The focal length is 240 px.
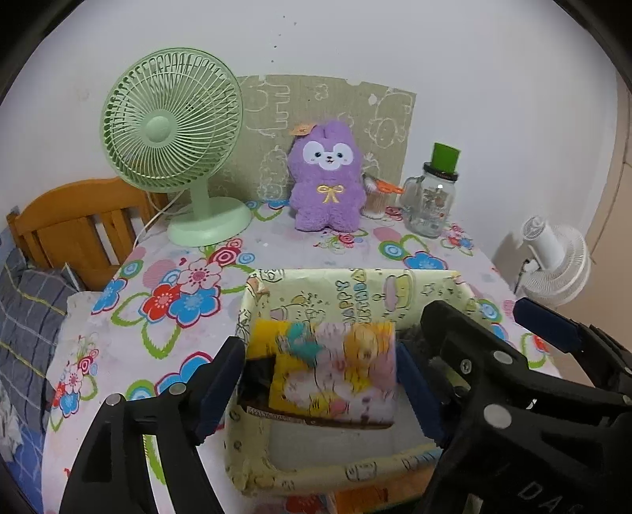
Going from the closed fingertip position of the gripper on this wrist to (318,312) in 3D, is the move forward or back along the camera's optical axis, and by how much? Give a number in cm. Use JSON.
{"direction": "forward", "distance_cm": 8.5}

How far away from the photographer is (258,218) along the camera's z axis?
461 millimetres

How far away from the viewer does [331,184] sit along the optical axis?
39.3 centimetres

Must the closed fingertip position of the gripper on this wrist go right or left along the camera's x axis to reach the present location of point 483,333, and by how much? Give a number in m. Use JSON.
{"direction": "right", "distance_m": 0.058}

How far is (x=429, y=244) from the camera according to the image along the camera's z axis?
434 mm

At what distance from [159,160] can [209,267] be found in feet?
0.576

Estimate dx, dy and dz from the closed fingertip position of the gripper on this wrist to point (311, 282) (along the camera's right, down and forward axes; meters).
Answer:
(-0.005, -0.030, 0.065)

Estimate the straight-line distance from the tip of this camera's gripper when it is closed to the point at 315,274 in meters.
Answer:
0.072

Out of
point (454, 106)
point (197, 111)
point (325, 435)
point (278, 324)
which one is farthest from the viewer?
point (454, 106)

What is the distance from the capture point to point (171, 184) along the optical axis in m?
0.286

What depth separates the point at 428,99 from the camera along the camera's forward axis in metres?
0.386

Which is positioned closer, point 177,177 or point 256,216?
point 177,177

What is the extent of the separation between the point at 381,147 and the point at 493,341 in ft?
1.673

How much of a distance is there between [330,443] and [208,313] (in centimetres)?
20.3

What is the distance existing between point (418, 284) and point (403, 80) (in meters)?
0.452

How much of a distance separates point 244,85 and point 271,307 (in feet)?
1.459

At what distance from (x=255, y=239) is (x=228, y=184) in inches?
7.77

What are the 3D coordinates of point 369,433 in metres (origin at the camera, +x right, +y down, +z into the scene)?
(0.045, 0.139, 0.178)

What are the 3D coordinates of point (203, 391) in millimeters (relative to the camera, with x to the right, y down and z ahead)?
(-40, 40, 71)

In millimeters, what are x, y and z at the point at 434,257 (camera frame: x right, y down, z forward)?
(208, -34, 400)

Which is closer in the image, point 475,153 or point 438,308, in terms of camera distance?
point 438,308

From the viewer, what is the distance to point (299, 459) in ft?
0.525

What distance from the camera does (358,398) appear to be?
0.298ft

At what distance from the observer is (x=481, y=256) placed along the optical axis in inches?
16.72

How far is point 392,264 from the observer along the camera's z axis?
375 mm

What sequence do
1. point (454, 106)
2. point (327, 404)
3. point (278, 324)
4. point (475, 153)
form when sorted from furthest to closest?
1. point (475, 153)
2. point (454, 106)
3. point (278, 324)
4. point (327, 404)

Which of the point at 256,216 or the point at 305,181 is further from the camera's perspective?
the point at 256,216
